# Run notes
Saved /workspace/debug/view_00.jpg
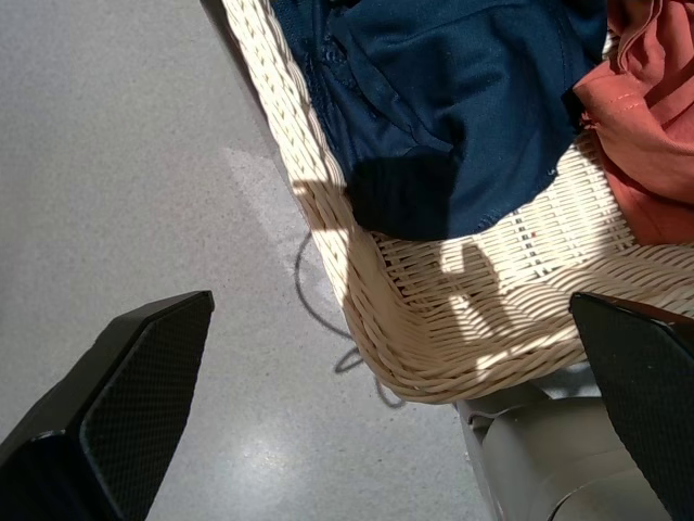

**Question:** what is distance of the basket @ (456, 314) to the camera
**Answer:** 0.236m

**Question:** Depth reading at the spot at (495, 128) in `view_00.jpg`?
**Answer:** 0.200m

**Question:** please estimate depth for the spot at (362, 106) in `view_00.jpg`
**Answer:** 0.218m

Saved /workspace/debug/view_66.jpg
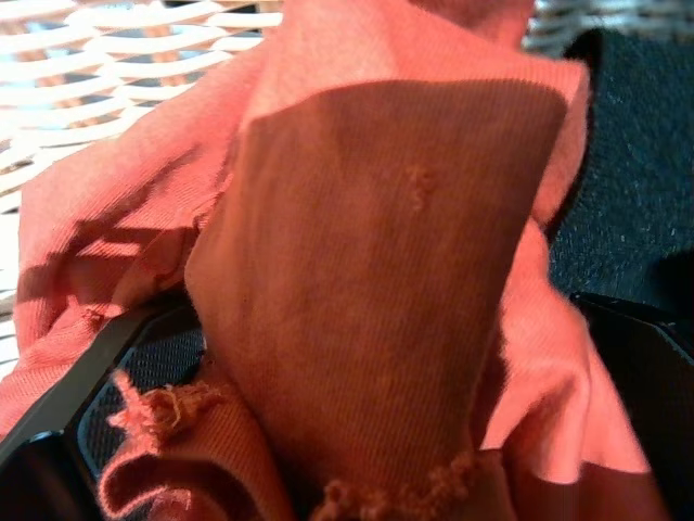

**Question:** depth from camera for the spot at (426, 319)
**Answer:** 0.069m

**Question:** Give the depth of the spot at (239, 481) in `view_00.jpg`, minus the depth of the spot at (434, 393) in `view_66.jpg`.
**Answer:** 0.584m

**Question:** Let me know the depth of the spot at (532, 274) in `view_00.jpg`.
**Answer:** 0.247m

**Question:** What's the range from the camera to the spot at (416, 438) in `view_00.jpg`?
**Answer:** 0.613m

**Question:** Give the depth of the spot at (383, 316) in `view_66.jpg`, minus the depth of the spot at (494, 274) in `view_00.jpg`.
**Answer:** -0.177m

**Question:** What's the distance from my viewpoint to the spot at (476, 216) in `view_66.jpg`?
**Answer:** 0.069m

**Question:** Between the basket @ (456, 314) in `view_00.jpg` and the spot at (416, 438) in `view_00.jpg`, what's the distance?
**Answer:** 0.440m

